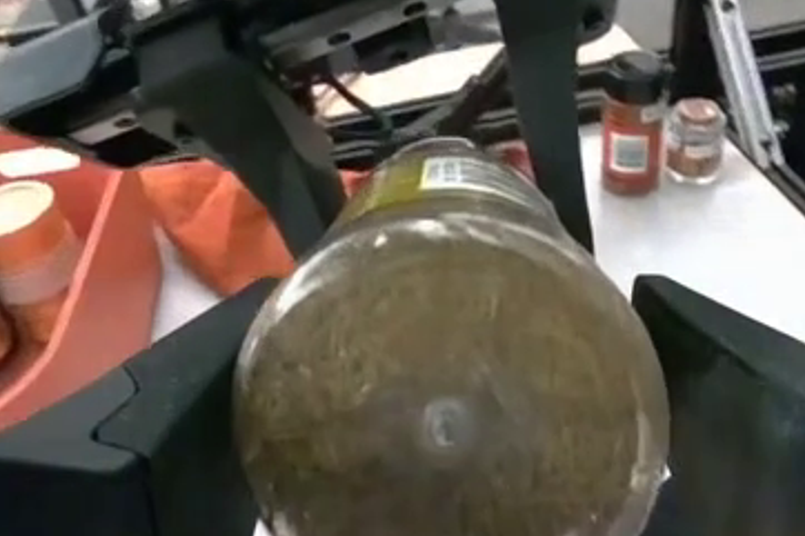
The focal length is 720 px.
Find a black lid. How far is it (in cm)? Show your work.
Pixel: (634, 78)
Opposite edges: (603, 77), (666, 77)
Apparent size = 666 - 603 = 63 px
True size: about 4.3 cm
Depth = focal length * true size / apparent size = 720 * 4.3 / 63 = 49.1 cm
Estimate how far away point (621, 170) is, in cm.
55.4
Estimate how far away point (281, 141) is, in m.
0.163
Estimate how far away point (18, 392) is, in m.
0.331
